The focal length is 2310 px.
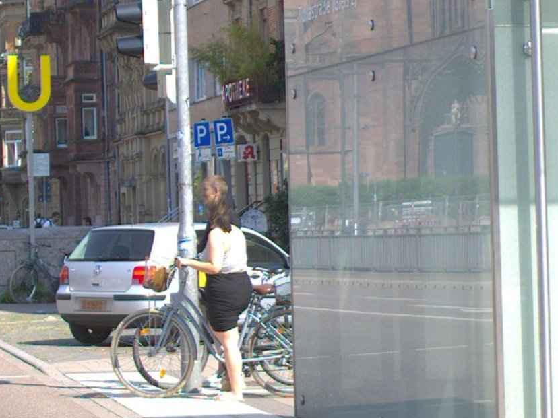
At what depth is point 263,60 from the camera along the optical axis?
220ft

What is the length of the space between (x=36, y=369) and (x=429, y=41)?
42.0ft

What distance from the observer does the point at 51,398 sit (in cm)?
1874

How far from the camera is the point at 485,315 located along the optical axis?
1001 cm

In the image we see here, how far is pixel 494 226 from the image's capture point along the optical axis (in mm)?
9762

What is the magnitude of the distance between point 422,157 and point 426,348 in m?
0.90

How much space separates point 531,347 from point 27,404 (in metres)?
9.02

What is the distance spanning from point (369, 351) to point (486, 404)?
183cm

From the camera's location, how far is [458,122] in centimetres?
1008

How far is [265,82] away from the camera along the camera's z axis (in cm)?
6795

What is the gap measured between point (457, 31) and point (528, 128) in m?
0.86

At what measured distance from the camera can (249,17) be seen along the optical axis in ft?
245

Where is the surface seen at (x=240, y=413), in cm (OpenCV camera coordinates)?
(-28, 148, 1678)

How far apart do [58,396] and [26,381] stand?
197 cm

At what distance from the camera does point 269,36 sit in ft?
216

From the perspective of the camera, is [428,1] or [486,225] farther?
[428,1]

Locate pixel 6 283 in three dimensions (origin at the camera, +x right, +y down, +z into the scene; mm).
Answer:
(-4917, 1327, 41609)

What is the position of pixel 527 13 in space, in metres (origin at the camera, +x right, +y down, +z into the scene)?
(1.03, -0.81, 9.57)

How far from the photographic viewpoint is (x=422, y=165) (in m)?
10.8
